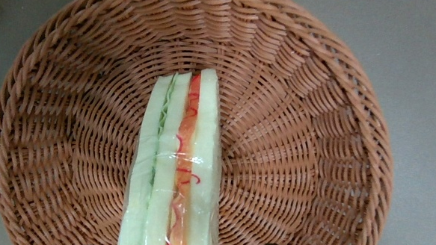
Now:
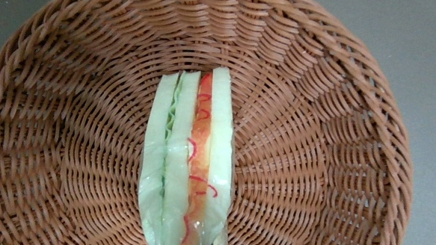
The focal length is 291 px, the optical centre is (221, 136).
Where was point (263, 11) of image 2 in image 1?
[254, 15]
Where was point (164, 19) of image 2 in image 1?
[164, 23]
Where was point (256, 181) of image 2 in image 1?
[250, 172]
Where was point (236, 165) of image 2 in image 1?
[231, 157]
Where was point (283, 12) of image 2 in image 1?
[272, 16]
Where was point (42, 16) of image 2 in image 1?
[54, 22]
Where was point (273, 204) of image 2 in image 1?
[266, 193]
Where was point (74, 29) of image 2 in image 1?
[83, 33]
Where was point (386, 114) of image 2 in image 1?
[368, 110]
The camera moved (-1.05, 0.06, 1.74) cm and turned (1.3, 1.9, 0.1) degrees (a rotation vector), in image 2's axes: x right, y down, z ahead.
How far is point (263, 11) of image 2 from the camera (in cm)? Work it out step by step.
In image 1: (254, 15)
Lens distortion: small
With the camera's turn undone = (254, 15) rotated by (-1.3, -1.9, -0.1) degrees = (244, 23)
Disparity in x = 244 - 263 = -19 px
Pixels from centre = 244 - 221 = 23 px
Depth = (focal length × move right - pixels from centre × move ahead) / disparity = (291 × (-1.05) - 23 × 1.74) / (-19) = (-305.55 - 40.02) / (-19) = -345.57 / (-19) = 18.2 cm
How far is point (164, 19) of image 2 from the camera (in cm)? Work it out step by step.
In image 1: (164, 23)
Lens distortion: small
With the camera's turn undone = (164, 23) rotated by (-1.3, -1.9, -0.1) degrees = (154, 30)
Disparity in y = 30 - 19 = 11 px
Pixels from centre = 30 - 136 = -106 px
Depth = (focal length × move down - pixels from centre × move ahead) / disparity = (291 × 0.06 - (-106) × 1.74) / 11 = (17.46 - (-184.44)) / 11 = 201.9 / 11 = 18.4 cm
